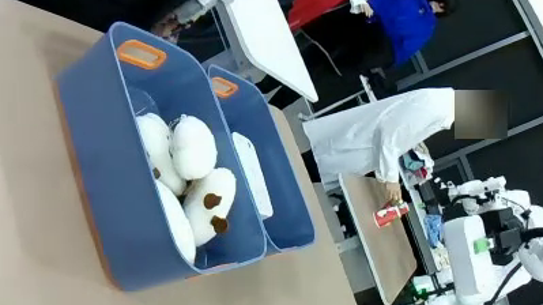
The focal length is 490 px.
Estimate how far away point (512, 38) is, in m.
4.112
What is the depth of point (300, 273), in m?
0.911
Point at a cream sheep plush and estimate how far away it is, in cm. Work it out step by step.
Position in the image: (210, 198)
Endpoints: (199, 246), (215, 169)
Span in the image = √((215 - 199)² + (246 - 169)²) = 79 px
Actual span ≈ 9.0 cm
Distance = focal length × actual span / span in the image = 490 × 9.0 / 79 = 55.8 cm
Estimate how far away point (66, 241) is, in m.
0.435
